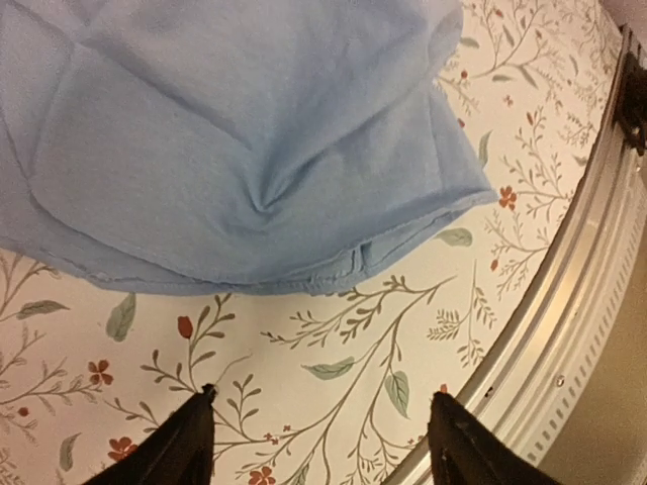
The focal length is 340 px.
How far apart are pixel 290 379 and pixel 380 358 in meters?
0.05

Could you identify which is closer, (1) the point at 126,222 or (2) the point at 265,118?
(1) the point at 126,222

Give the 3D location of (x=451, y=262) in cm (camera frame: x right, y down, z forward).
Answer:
(7.9, 1.5, 19.8)

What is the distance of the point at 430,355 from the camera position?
190 millimetres

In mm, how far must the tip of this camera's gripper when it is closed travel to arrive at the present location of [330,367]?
82

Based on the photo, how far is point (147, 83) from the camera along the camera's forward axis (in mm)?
158

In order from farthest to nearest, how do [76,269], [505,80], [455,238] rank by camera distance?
[505,80]
[455,238]
[76,269]

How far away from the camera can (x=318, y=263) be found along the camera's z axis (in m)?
0.18

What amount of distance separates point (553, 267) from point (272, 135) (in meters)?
0.23

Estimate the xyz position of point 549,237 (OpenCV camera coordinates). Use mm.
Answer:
(177, 0, 227)

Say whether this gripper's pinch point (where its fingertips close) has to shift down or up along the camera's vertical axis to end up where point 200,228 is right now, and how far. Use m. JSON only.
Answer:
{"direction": "up", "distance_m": 0.056}

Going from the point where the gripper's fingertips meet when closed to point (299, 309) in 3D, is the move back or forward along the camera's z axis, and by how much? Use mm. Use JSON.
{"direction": "forward", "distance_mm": 78}

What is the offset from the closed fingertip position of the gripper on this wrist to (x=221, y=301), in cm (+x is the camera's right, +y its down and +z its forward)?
(-4.8, -2.1, 6.8)

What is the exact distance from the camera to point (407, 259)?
0.625ft

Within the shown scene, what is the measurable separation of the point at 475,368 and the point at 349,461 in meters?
0.10

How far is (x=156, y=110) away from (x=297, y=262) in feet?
0.36

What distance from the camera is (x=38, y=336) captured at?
133mm

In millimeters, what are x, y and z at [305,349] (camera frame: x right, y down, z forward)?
(-8, 57, 171)

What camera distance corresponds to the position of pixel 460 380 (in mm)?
195

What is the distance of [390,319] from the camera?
0.607ft

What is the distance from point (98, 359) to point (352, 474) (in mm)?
156

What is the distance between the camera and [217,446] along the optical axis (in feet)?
0.51

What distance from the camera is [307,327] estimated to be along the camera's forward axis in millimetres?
172

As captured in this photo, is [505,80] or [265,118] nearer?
[265,118]

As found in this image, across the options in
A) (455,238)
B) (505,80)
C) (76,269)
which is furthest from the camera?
(505,80)

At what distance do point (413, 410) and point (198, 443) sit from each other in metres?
0.14
